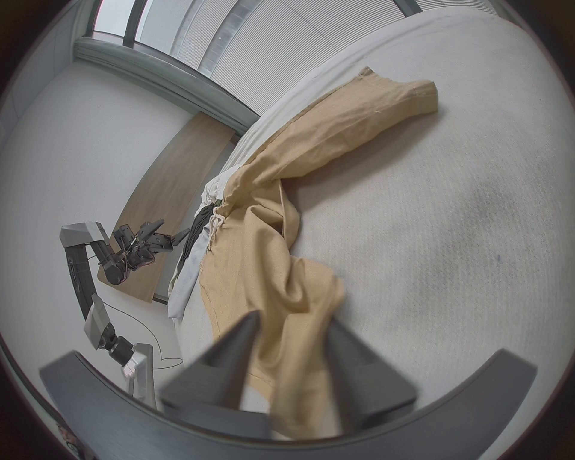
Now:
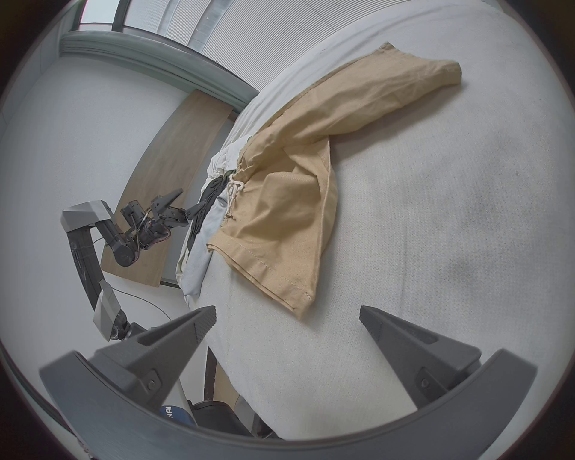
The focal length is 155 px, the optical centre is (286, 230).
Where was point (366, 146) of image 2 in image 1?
[317, 201]
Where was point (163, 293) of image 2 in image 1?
[155, 309]
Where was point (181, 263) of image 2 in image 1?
[173, 283]
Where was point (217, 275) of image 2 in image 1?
[196, 304]
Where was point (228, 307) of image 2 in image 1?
[199, 334]
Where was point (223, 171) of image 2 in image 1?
[214, 198]
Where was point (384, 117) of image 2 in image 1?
[341, 165]
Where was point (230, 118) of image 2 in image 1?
[232, 141]
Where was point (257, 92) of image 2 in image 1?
[258, 117]
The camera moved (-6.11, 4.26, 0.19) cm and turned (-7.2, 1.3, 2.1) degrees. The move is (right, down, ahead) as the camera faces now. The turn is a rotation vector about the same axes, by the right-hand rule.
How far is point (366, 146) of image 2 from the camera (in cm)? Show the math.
In image 1: (317, 201)
Lens distortion: too large to triangulate
Estimated depth ≈ 14.4 cm
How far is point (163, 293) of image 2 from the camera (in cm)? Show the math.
In image 1: (155, 309)
Lens distortion: too large to triangulate
Estimated depth ≈ 80.0 cm
